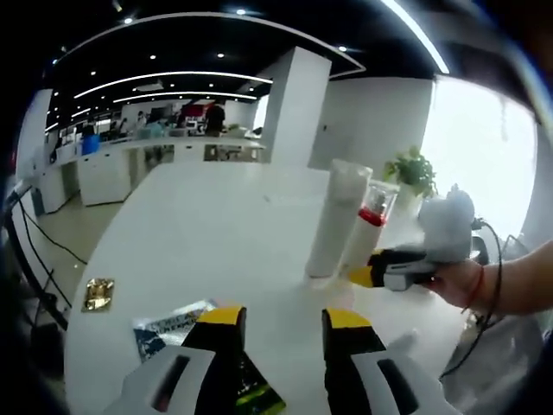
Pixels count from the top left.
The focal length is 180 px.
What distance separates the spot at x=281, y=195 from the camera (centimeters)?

Somewhere near 60.6 cm.

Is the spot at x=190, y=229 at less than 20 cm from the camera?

no

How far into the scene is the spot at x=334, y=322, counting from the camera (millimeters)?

That's 87 mm.

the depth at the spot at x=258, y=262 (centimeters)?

It's about 30.2 cm away.

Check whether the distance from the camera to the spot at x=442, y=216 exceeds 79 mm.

yes

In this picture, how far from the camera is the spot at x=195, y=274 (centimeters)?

That's 24.6 cm.

